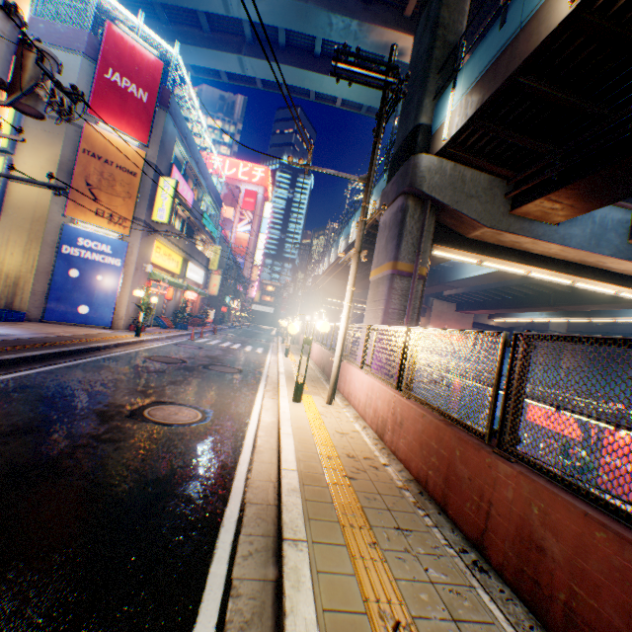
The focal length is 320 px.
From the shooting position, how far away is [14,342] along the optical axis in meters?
8.91

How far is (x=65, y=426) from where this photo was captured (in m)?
4.80

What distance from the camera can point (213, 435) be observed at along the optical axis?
546 centimetres

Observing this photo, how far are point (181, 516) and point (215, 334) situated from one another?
80.2 feet

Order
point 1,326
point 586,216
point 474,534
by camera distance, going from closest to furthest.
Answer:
1. point 474,534
2. point 1,326
3. point 586,216

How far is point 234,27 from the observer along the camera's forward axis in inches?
1008

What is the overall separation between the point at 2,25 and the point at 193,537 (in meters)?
10.9

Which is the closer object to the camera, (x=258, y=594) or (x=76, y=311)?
(x=258, y=594)

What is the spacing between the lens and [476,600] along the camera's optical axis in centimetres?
257

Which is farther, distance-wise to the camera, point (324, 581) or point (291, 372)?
point (291, 372)

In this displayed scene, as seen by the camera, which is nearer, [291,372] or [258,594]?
[258,594]

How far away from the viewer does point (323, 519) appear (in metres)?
3.29

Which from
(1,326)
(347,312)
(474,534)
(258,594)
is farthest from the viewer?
(1,326)

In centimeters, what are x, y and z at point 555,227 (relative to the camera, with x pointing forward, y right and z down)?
(1277, 968, -357)

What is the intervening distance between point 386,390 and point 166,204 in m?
16.4

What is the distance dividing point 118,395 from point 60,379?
61.4 inches

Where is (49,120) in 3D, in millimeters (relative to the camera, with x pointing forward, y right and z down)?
(13531, -11396, -8351)

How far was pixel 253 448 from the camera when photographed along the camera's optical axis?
5234mm

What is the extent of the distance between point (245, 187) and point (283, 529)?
70.1 m

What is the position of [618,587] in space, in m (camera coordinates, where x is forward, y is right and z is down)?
(1.97, 1.88, 1.69)

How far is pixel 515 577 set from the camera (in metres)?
2.68

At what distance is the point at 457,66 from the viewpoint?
11.2 m

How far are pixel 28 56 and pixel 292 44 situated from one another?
24.9 m
